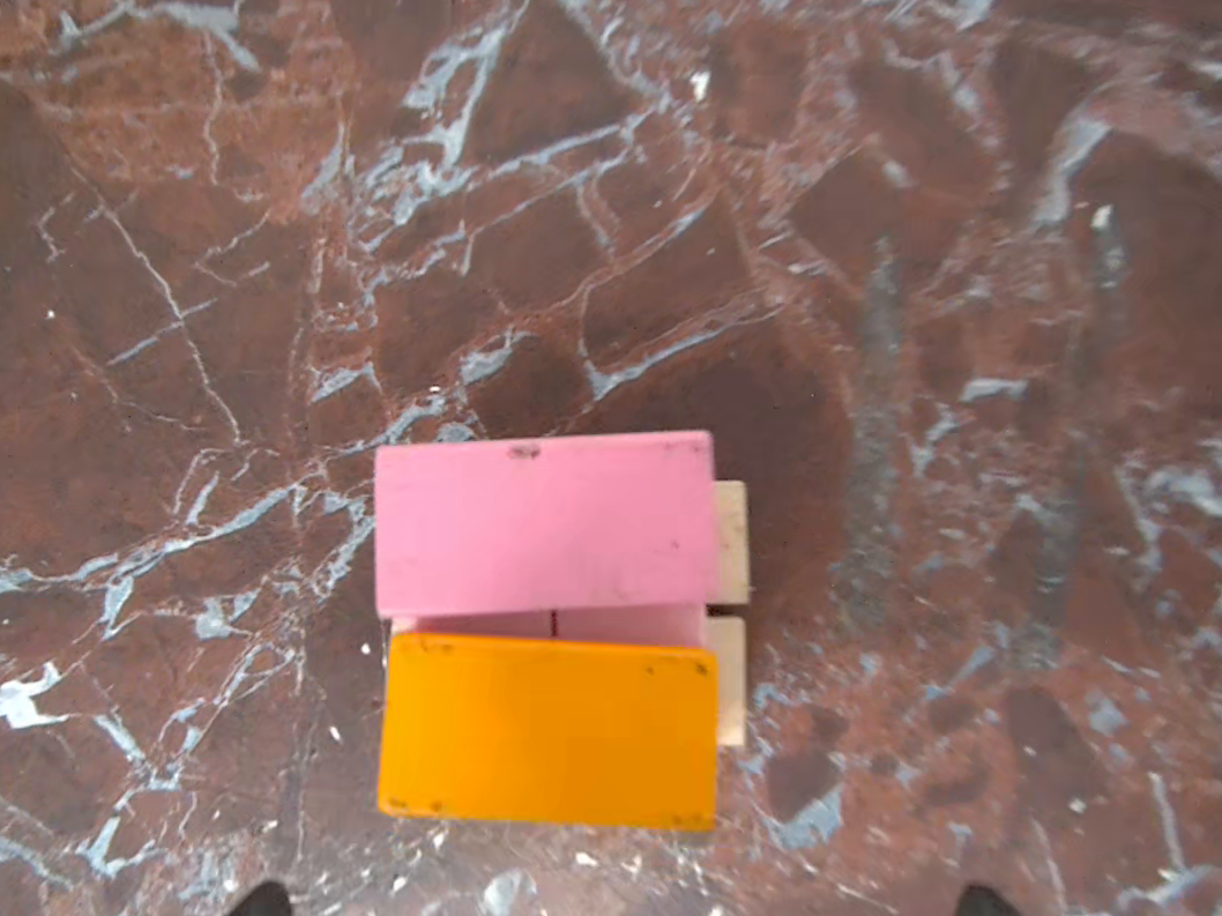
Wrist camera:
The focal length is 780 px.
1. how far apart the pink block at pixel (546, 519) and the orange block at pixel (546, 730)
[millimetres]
34 mm
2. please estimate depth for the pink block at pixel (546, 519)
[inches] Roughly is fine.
5 in
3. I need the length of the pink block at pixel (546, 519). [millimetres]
60 mm
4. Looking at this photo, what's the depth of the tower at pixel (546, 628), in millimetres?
151 mm
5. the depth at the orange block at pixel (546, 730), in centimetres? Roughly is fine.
14 cm
